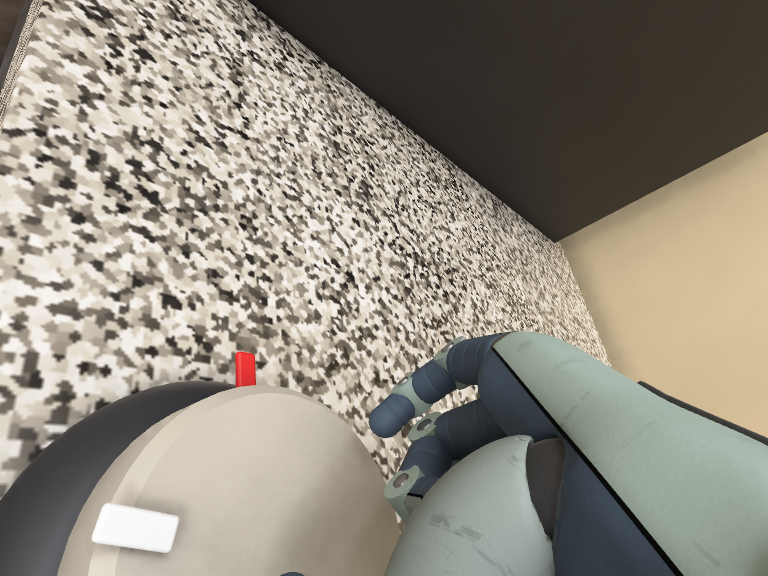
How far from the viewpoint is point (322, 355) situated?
9.82 inches

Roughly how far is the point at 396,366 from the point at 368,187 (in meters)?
0.153

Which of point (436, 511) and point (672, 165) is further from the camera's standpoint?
point (672, 165)

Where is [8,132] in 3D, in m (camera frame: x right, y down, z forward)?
(-0.144, -0.059, 0.177)

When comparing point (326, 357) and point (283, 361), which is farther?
point (326, 357)

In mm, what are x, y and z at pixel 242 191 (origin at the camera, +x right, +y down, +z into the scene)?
(-79, -54, 260)

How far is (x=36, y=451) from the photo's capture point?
5.54 inches

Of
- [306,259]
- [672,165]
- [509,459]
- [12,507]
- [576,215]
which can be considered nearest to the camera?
[509,459]

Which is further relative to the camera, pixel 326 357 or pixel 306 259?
pixel 306 259

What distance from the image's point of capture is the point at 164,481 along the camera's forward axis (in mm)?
116

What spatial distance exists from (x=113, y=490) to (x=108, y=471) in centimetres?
1.5

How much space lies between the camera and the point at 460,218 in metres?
0.494

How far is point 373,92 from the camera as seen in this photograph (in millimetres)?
451

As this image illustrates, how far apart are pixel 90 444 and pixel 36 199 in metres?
0.098

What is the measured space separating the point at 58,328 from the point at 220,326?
0.063 m

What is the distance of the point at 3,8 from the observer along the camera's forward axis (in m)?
1.196

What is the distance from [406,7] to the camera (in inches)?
15.13

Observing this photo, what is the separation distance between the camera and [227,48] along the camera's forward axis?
1.019 feet

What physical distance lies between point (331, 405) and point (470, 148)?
39.7cm

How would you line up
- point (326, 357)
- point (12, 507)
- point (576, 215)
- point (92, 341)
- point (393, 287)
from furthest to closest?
point (576, 215)
point (393, 287)
point (326, 357)
point (92, 341)
point (12, 507)

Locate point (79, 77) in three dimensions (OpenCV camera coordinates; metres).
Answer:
(-0.140, -0.096, 0.212)

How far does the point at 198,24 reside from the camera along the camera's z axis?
29.8cm

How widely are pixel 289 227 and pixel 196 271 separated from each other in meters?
0.076
